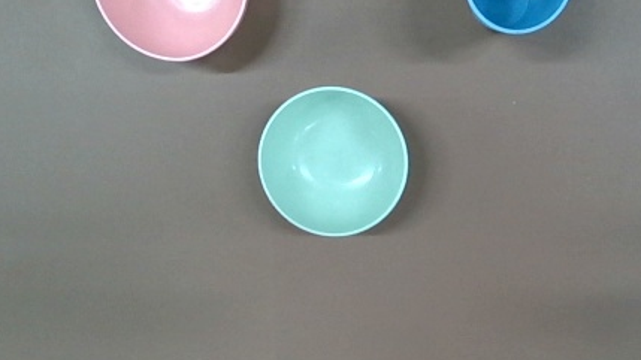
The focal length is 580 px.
Edge to edge, how wide is the green bowl in centimeters? Format: JSON Answer: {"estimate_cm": 13.4}
